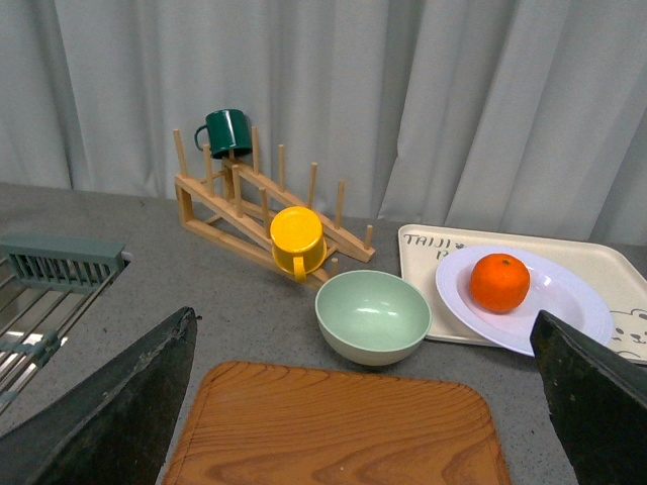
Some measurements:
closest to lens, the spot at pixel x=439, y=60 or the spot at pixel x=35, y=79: The spot at pixel x=439, y=60
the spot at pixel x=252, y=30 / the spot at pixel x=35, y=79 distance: 15.5 inches
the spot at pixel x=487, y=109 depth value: 24.7 inches
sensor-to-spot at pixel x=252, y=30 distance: 24.4 inches
